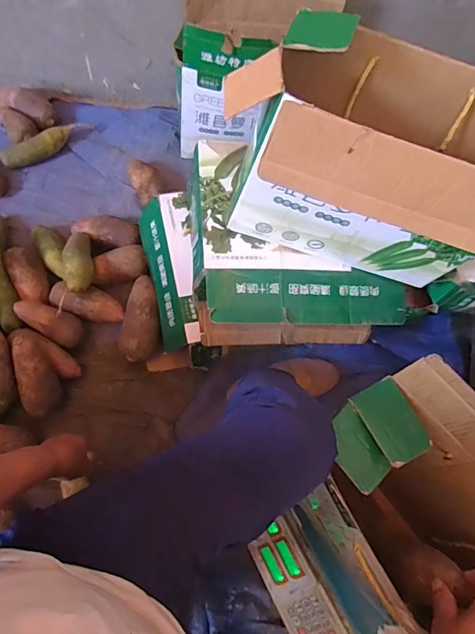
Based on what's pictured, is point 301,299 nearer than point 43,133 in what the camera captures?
Yes

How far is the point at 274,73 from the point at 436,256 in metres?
0.354

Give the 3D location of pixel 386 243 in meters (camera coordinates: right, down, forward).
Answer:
(0.213, -0.106, 0.618)

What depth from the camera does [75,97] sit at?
3.692 feet

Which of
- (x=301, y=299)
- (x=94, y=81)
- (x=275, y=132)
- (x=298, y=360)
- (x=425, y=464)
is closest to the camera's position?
(x=275, y=132)

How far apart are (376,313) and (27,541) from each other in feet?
1.942

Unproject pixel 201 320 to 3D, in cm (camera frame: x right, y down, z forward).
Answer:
(-6.8, 0.8, 73.9)

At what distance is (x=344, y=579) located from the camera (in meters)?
0.649

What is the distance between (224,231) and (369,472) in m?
0.414

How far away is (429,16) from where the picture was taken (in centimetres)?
93.7

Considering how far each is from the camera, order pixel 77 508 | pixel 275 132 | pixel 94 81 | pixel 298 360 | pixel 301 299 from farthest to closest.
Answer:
pixel 94 81 → pixel 298 360 → pixel 301 299 → pixel 275 132 → pixel 77 508

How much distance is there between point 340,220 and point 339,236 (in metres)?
0.038

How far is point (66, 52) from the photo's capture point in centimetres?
102.7

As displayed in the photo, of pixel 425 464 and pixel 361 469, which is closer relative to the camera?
pixel 361 469

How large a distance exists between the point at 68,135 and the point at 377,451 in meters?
1.043

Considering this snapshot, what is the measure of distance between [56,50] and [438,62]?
3.140 ft

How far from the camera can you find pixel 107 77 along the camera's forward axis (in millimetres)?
1078

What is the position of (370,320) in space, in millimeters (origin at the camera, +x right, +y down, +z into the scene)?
(217, 6, 699)

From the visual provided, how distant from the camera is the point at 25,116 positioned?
101.1cm

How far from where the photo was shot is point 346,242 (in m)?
0.631

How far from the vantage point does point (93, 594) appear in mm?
269

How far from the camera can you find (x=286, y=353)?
0.918m

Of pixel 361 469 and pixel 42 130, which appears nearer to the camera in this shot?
pixel 361 469
